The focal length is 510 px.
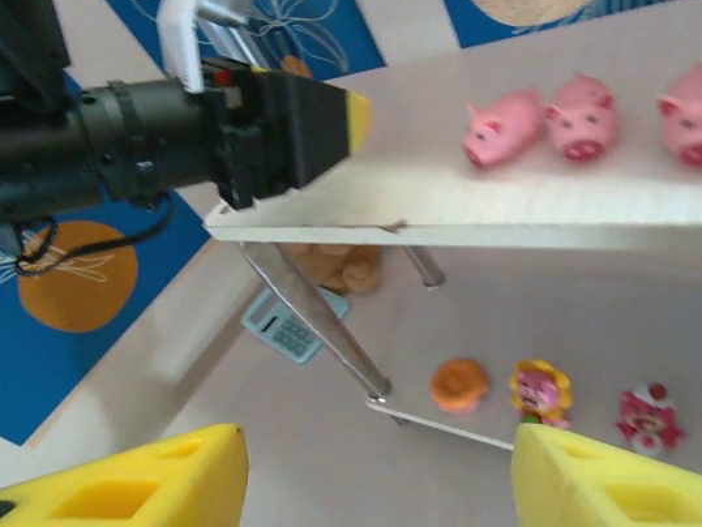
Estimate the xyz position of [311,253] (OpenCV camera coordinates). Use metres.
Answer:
(-0.059, -0.015, 0.776)

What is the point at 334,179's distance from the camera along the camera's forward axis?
0.36 metres

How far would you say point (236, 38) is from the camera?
81.6 centimetres

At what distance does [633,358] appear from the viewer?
18.04 inches

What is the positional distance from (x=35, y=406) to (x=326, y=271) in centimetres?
45.1

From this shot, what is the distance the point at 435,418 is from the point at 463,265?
0.677 ft

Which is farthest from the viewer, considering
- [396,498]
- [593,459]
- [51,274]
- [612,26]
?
[51,274]

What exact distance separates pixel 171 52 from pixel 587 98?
0.21 meters

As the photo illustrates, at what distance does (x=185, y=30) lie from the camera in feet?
0.79

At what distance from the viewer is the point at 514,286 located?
0.58 m

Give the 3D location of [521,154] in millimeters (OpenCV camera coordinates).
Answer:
(93, -60, 277)

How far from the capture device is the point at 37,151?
23.0cm

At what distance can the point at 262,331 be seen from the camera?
0.81 m

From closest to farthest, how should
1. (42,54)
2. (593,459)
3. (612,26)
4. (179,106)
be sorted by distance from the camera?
(593,459), (42,54), (179,106), (612,26)

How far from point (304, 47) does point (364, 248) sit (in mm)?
315

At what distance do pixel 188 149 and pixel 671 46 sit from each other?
270 mm

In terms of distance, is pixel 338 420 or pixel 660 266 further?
pixel 338 420

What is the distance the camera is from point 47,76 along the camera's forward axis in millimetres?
222

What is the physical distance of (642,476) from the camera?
6.9 centimetres

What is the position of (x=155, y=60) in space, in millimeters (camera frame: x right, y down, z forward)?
(-288, -300, 769)

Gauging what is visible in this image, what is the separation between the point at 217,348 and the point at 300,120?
687 mm

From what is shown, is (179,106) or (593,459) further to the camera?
(179,106)

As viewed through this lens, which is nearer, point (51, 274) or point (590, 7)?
point (590, 7)
